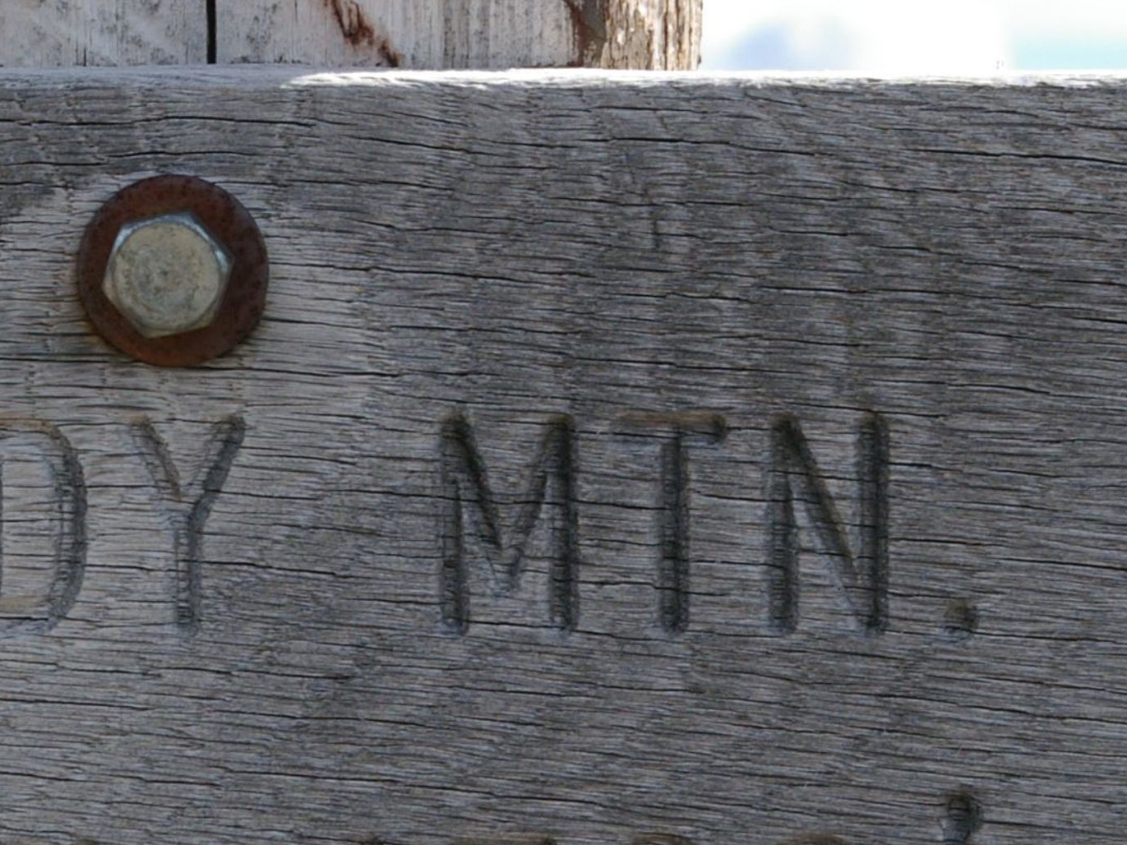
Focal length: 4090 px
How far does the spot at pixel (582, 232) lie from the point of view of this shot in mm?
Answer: 551
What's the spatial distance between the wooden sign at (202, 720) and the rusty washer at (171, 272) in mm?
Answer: 61
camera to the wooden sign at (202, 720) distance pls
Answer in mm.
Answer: 555
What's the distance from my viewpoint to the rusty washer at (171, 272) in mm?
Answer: 548
